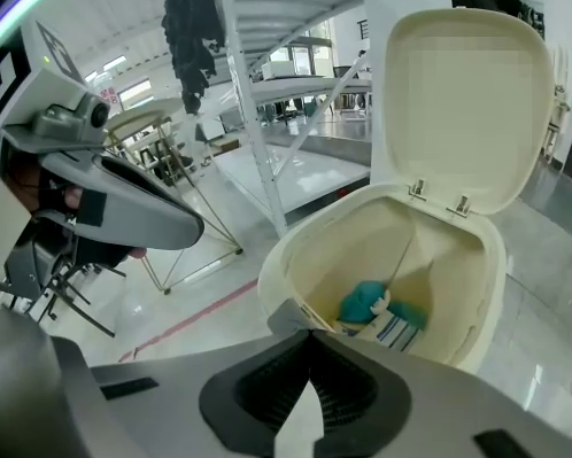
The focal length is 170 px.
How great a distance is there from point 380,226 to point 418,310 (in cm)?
22.3

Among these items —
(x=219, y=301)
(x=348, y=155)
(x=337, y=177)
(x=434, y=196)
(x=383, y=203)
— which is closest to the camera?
(x=434, y=196)

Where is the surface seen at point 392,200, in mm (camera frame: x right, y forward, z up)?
(169, 244, 49)

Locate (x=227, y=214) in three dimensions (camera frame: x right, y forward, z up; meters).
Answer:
(-0.408, 1.211, 0.106)

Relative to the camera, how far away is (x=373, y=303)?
0.33 metres

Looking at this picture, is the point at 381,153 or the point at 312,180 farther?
the point at 312,180

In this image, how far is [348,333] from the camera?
0.32 m

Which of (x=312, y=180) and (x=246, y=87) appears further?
(x=312, y=180)

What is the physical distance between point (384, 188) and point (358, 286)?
0.733 feet

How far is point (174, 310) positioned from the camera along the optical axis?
0.66m

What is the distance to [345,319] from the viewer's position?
34.9 cm

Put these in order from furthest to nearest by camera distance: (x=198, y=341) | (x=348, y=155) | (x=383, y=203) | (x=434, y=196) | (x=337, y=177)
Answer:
1. (x=348, y=155)
2. (x=337, y=177)
3. (x=198, y=341)
4. (x=383, y=203)
5. (x=434, y=196)

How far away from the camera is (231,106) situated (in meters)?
0.52

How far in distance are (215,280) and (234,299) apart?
158mm

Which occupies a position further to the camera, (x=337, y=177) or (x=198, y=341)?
(x=337, y=177)

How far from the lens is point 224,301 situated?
0.64m

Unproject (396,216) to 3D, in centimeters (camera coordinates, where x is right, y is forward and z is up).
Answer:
(18.9, 25.9, 2.4)

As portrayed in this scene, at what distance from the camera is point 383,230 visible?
27.4cm

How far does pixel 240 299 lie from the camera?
63.3 cm

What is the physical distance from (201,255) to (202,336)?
46.3cm

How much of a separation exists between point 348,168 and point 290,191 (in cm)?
37.1

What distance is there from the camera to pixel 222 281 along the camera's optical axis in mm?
726

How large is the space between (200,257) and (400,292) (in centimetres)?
91.5
